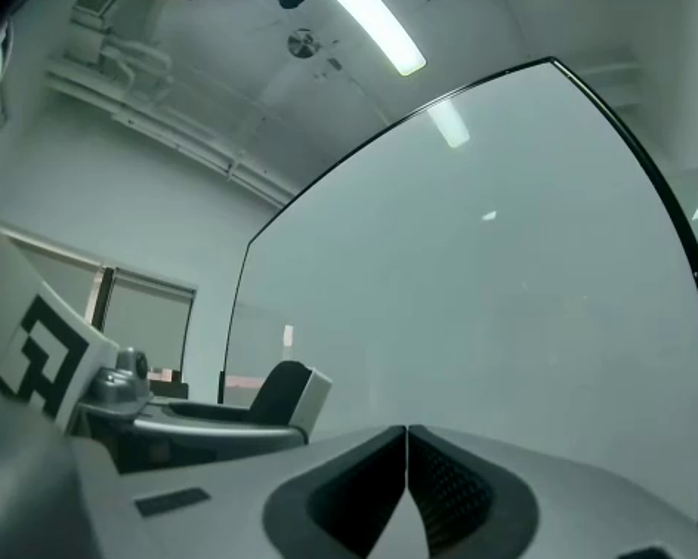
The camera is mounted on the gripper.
(1) Tell me the distance from the viewpoint to the spot at pixel x=497, y=185. Measure in centimeters. Leave out the unit.
Solution: 23.8
(2) Camera-to-spot at pixel x=556, y=439 range? Measure in centimeters. Leave out the unit.
Solution: 10.5
(3) Which one's nearer, the spot at pixel x=334, y=269 or the spot at pixel x=586, y=355?
Solution: spot at pixel x=586, y=355
(4) If I drew a straight line from the spot at pixel x=296, y=439 to the spot at pixel x=550, y=373, how long would it be? Measure in centimeters. Leave out the unit.
Solution: 21.0
(5) What's the distance to the spot at pixel x=296, y=439 from the camera position? Measure in centimeters. Leave out the unit.
Solution: 11.3
(6) Give me the depth of the spot at pixel x=550, y=373. Measure in centimeters. Leave out the unit.
Solution: 13.2
